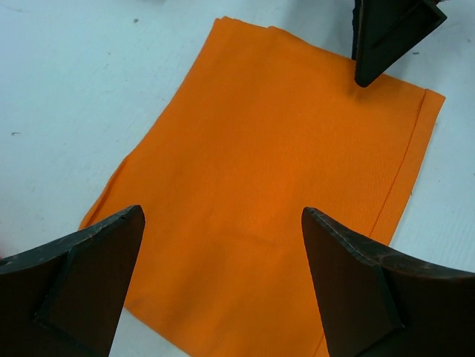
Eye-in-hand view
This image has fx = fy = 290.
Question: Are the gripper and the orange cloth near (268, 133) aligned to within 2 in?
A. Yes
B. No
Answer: B

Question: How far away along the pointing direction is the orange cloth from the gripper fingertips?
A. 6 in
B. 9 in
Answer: A

